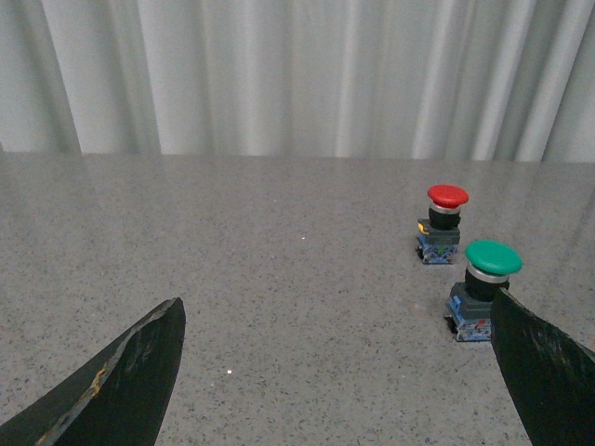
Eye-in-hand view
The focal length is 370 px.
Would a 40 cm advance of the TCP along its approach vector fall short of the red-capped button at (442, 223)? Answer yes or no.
No.

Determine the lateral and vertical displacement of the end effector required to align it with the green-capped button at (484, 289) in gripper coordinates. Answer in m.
Right by 0.126 m and down by 0.105 m.

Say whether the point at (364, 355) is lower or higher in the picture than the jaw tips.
Lower.

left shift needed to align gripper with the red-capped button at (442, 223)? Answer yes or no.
No.

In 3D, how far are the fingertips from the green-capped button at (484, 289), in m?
0.209 m.

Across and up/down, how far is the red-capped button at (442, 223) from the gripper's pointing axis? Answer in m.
Right by 0.132 m and down by 0.110 m.

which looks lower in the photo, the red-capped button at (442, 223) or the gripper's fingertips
The gripper's fingertips.

